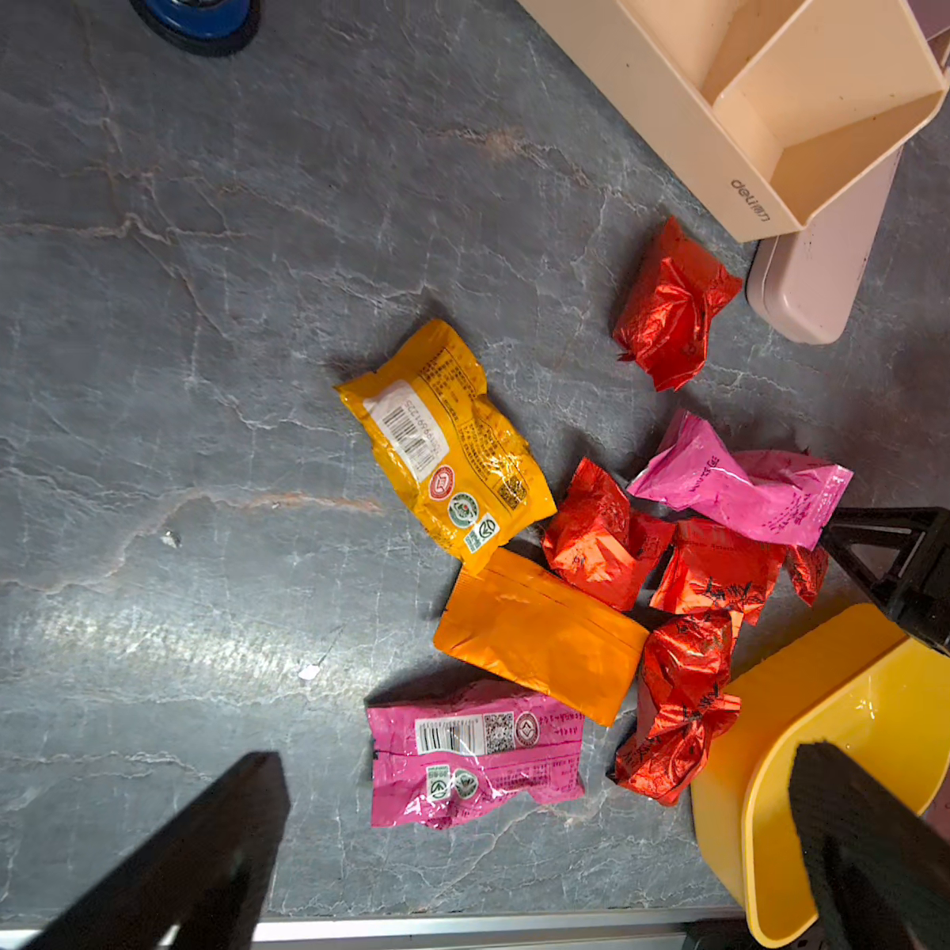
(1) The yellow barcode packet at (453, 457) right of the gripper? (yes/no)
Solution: No
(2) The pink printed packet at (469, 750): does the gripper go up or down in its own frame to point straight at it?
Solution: Down
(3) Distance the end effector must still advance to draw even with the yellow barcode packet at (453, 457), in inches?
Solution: 6 inches
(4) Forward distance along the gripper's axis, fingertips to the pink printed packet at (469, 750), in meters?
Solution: 0.11 meters
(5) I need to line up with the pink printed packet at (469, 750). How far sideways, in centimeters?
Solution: 3 centimeters to the left
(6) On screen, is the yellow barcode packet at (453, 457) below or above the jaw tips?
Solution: Above
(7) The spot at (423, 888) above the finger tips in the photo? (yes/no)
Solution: No
